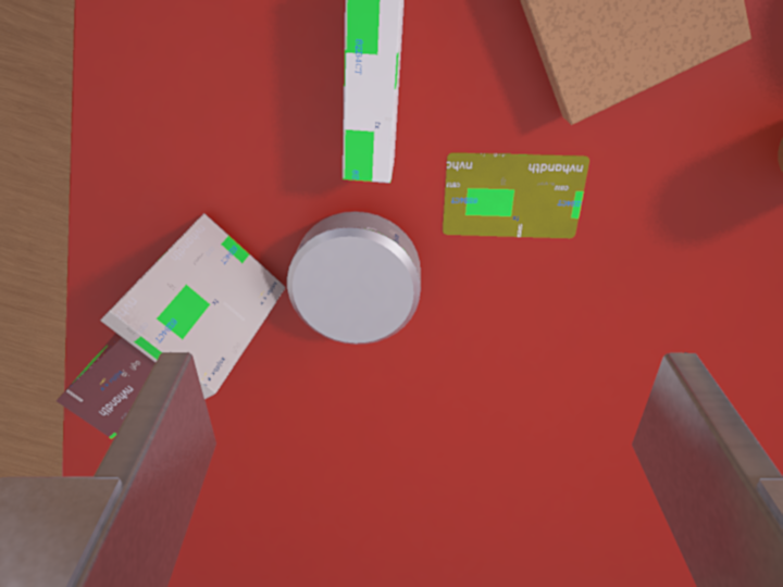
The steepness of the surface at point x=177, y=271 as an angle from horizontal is 71°.
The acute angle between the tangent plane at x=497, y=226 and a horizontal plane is 0°.
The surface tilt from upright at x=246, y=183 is 90°.
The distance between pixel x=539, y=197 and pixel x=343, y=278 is 13.4 centimetres.
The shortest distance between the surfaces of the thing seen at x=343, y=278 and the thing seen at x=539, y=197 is 2.1 centimetres.
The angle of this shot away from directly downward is 30°.
